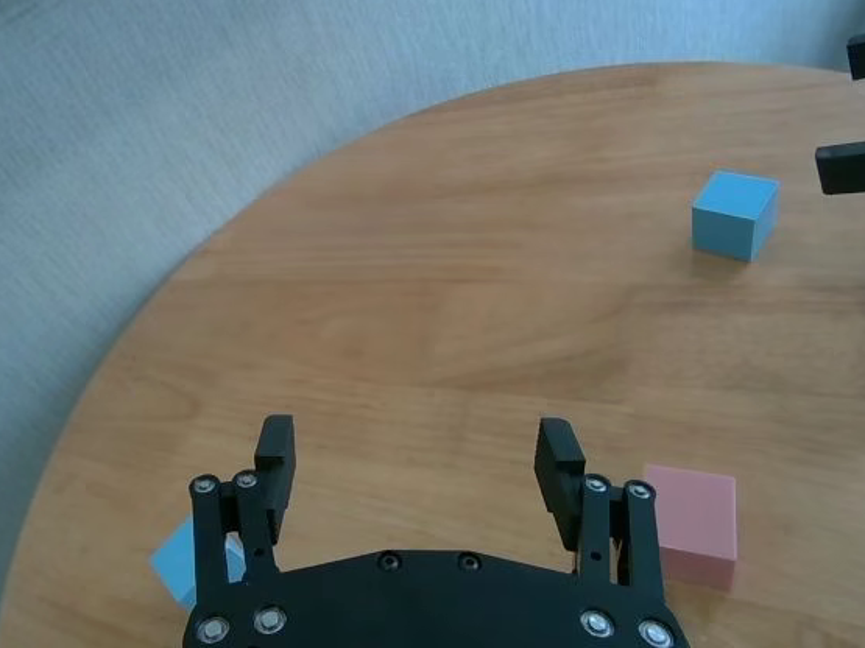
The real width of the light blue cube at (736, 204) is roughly 4.3 cm.
